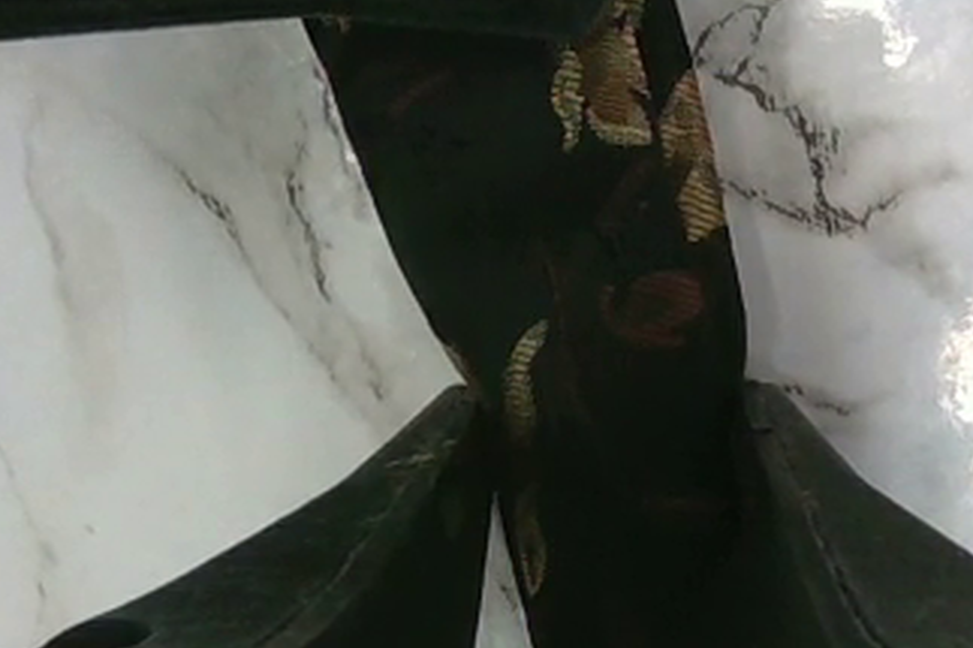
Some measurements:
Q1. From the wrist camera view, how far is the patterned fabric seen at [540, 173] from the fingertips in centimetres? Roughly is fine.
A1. 3 cm.

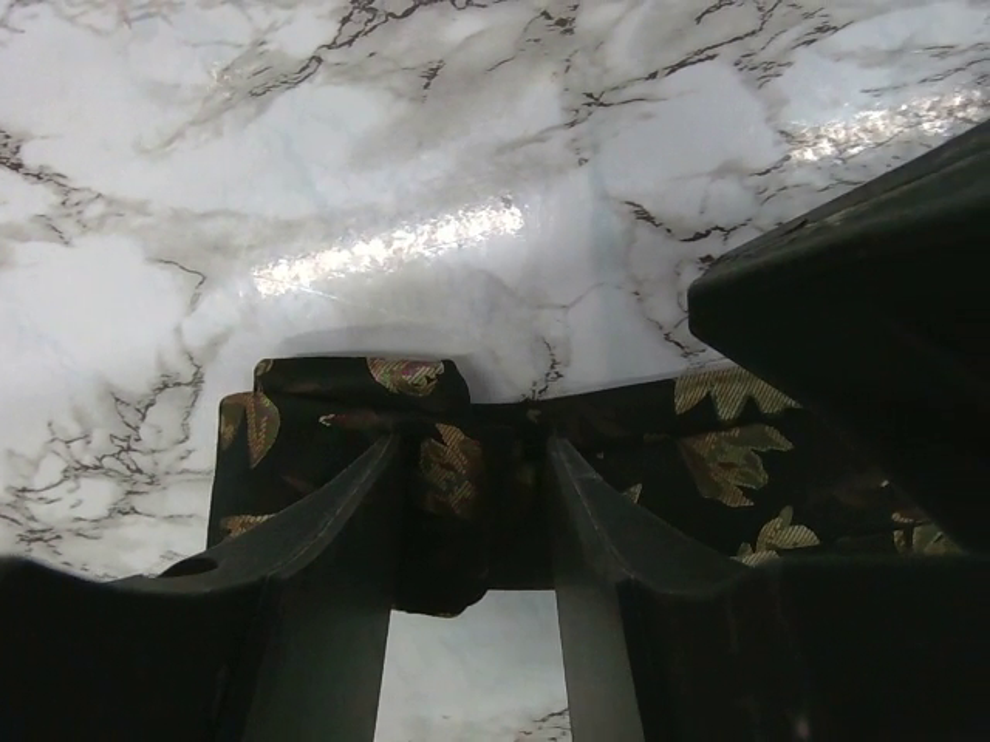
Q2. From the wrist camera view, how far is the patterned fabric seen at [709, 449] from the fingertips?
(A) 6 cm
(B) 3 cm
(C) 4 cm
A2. (A)

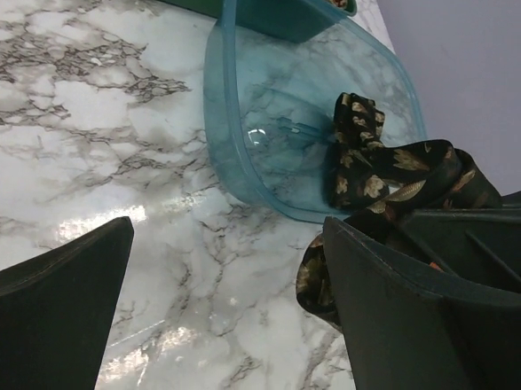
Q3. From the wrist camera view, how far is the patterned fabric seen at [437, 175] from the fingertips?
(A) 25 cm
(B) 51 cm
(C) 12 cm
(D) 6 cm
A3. (C)

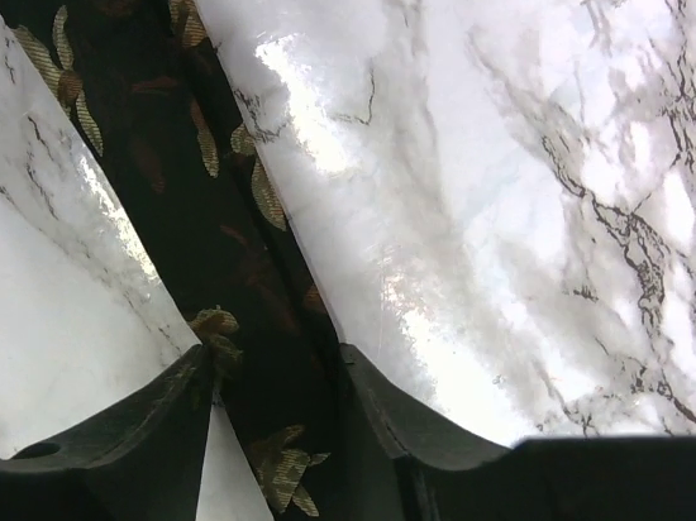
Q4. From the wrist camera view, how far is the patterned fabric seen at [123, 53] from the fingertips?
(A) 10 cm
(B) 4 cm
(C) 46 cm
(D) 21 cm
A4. (A)

